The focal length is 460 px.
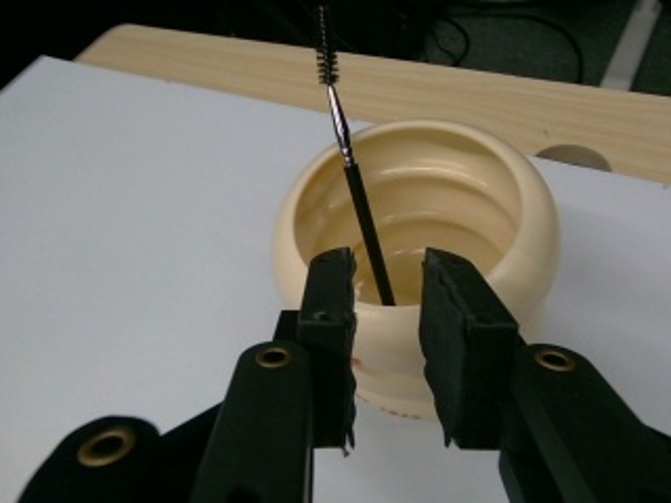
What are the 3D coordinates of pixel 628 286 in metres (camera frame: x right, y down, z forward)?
(0.143, 0.017, 0.220)

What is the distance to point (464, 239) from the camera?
0.699ft

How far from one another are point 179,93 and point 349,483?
1.155ft

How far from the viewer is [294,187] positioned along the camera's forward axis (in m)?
0.173

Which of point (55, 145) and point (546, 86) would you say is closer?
point (546, 86)

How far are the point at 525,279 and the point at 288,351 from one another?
0.095m

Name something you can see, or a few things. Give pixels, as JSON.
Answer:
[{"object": "thin black brush", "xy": [349, 158]}]

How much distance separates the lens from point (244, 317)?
26.5 centimetres

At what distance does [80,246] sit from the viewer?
33.4 centimetres

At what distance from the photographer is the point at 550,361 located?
7.0 cm

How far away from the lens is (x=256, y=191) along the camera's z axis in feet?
1.041

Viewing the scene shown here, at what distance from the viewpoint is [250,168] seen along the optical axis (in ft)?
1.087

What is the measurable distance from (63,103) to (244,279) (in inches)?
12.56

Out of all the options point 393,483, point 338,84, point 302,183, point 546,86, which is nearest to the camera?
point 302,183

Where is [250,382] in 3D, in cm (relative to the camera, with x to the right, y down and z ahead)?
(-1.2, 1.8, 6.4)

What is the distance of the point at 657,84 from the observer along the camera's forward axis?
1.159 meters

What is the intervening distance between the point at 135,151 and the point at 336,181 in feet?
0.849

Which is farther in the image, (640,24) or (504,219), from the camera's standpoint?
(640,24)
